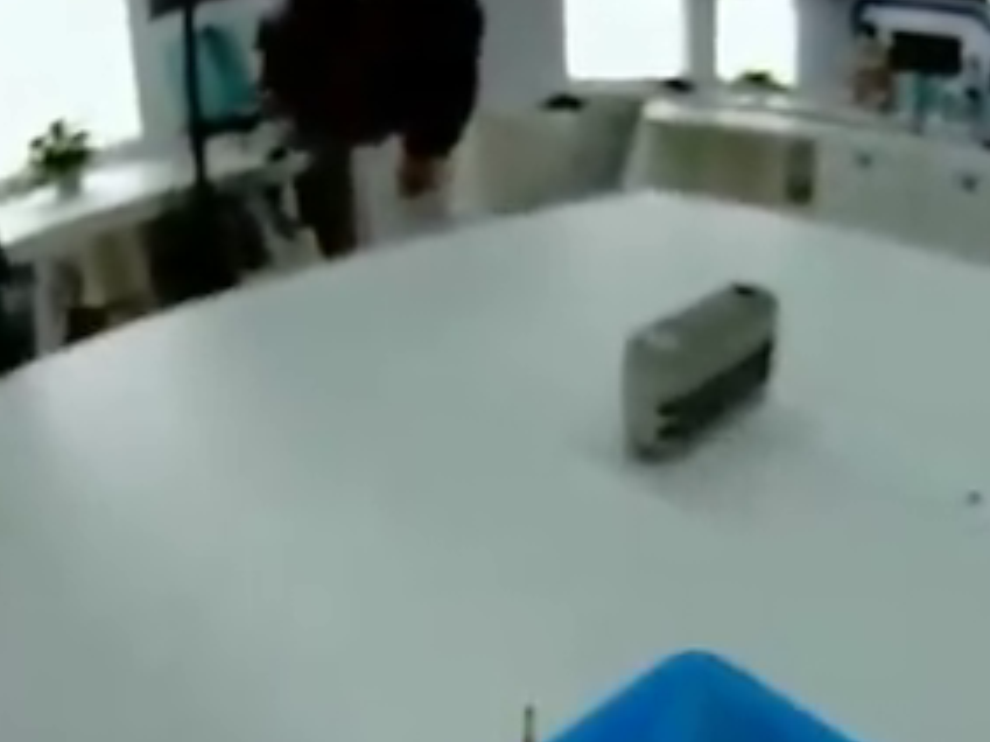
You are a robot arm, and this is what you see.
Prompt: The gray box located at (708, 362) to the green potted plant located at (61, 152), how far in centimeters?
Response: 296.8 cm

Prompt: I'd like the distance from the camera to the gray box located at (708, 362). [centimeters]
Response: 37.2 cm

